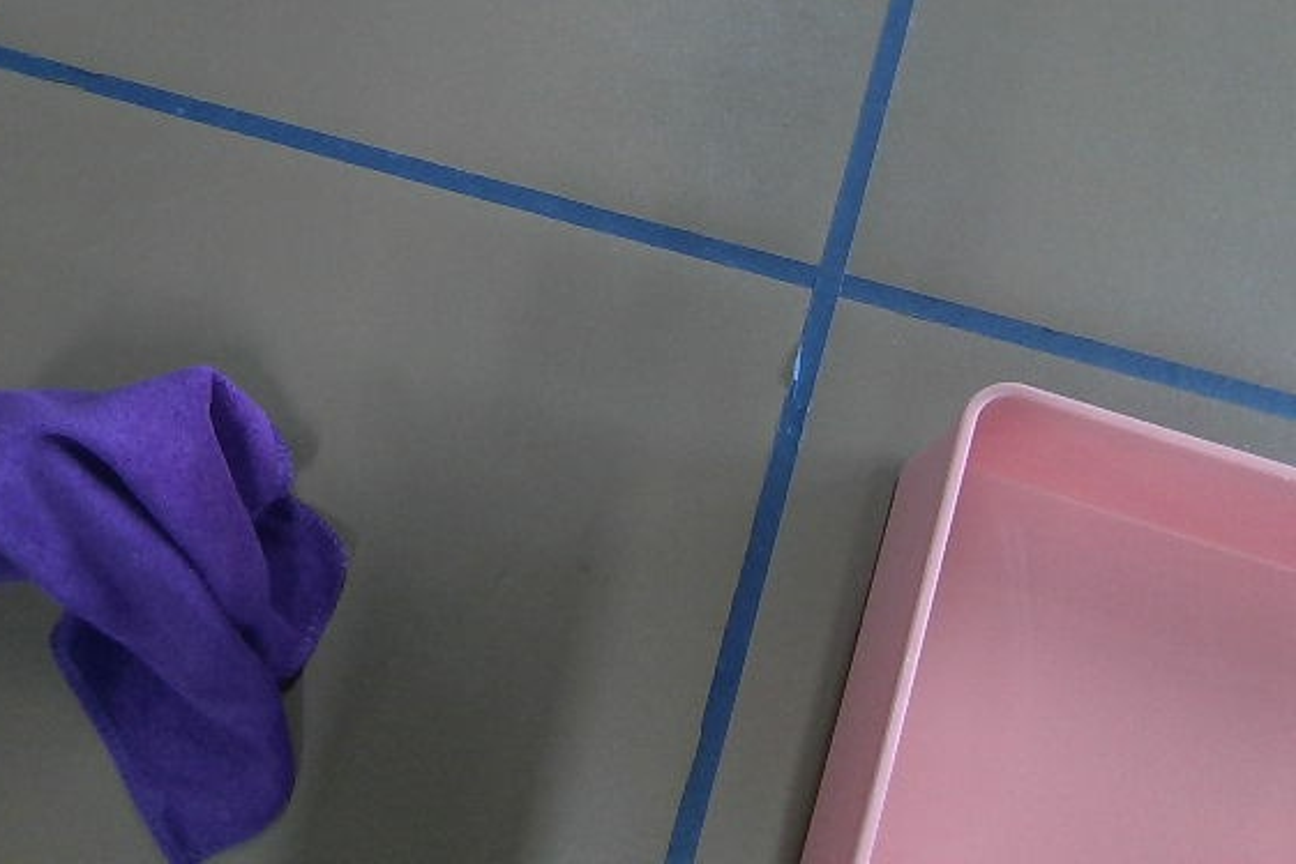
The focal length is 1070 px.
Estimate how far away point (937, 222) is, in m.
0.442
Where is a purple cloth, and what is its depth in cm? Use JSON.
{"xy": [139, 501], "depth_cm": 35.1}
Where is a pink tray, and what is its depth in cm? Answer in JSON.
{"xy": [1073, 690], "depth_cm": 39.3}
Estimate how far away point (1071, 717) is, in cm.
39.1
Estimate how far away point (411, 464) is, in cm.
42.9
